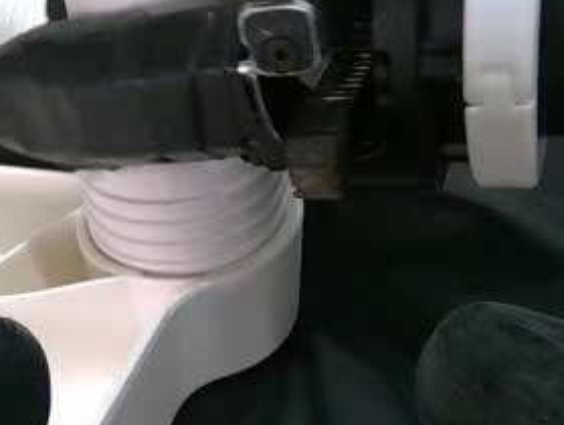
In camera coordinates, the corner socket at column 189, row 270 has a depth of seventeen centimetres.
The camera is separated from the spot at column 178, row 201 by sixteen centimetres.
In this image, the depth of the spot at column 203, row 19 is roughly thirteen centimetres.
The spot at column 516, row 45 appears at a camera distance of twelve centimetres.
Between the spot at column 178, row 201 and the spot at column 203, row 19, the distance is four centimetres.
